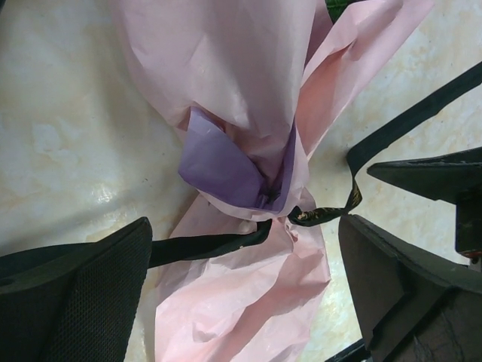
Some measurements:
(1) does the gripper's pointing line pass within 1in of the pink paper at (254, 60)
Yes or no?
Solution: No.
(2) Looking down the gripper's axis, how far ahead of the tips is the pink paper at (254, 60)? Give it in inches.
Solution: That'd be 1.7in.
